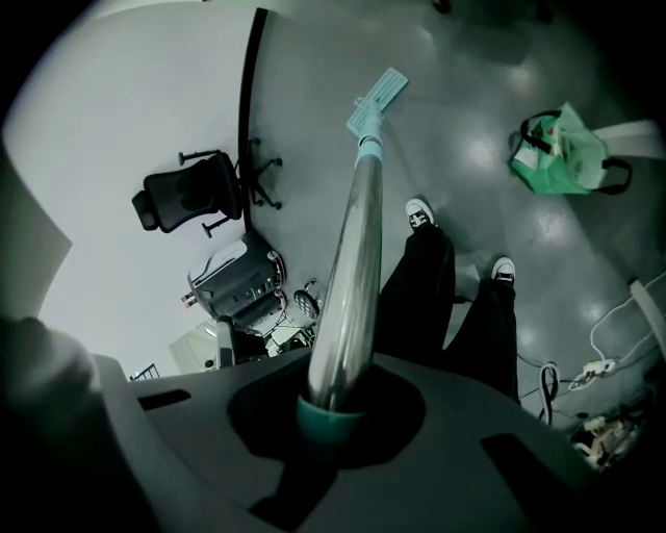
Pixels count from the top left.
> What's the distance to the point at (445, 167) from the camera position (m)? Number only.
0.49
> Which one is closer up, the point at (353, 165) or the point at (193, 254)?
point at (353, 165)
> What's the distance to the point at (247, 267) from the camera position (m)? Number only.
1.66
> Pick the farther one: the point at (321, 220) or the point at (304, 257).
point at (304, 257)
